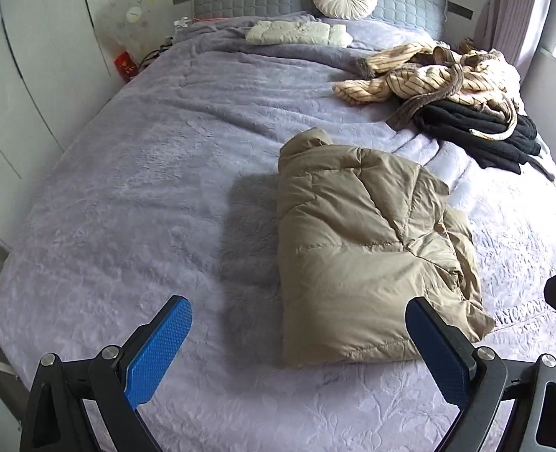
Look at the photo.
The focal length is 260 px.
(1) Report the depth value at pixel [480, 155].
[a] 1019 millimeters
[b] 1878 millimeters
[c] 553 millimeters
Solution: c
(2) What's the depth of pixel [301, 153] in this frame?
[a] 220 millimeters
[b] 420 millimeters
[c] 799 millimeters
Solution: b
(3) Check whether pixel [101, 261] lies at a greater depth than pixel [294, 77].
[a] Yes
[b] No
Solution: b
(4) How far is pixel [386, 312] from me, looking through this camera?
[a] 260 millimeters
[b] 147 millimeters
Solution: a
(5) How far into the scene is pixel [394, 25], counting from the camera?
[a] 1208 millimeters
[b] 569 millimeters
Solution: a
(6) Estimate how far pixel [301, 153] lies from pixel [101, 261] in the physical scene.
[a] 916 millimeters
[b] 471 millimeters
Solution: b
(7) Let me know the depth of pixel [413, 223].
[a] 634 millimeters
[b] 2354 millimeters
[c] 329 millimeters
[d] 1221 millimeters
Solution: c
